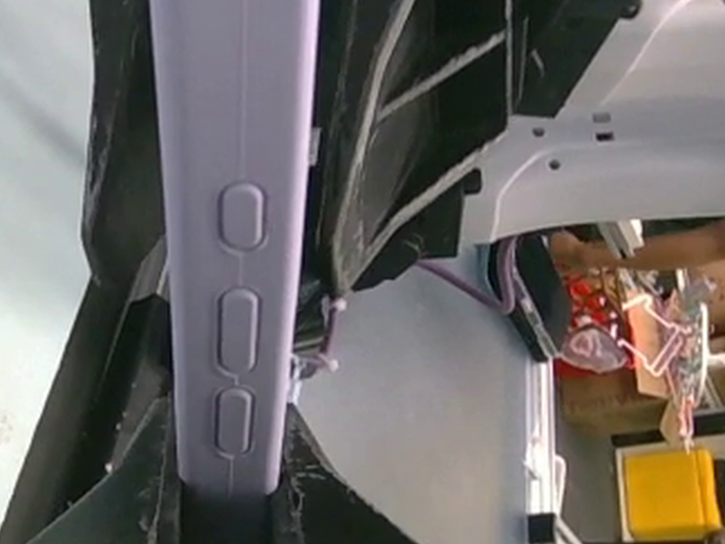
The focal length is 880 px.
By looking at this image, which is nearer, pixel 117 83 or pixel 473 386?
pixel 117 83

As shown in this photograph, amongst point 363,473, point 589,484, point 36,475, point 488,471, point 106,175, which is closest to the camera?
point 106,175

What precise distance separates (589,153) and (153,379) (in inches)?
9.15

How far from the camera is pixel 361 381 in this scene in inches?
24.58

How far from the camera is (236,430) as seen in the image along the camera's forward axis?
3.82 inches

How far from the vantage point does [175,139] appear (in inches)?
2.99

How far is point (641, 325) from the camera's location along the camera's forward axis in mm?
4267

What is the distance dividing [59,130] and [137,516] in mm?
363

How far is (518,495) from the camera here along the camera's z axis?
84.7 cm

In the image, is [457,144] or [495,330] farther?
[495,330]

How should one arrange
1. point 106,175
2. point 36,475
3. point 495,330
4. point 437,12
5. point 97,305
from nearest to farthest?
point 106,175 < point 437,12 < point 36,475 < point 97,305 < point 495,330

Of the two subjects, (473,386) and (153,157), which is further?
(473,386)

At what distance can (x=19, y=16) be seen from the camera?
0.41 metres

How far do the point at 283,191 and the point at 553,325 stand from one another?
939mm

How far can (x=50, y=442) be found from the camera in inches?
14.33

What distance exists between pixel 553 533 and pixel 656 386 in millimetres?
3646

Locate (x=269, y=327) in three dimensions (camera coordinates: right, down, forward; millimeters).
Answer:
(-10, 6, 89)

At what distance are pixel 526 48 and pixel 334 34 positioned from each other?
0.16 m

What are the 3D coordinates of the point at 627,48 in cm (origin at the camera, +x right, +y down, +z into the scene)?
(9.3, -8.0, 33.2)

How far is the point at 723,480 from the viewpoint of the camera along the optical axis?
15.617ft

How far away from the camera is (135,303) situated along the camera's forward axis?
43.6cm

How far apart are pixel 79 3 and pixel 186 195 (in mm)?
421

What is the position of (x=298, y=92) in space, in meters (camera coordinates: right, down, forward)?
(-0.006, -0.015, 0.074)
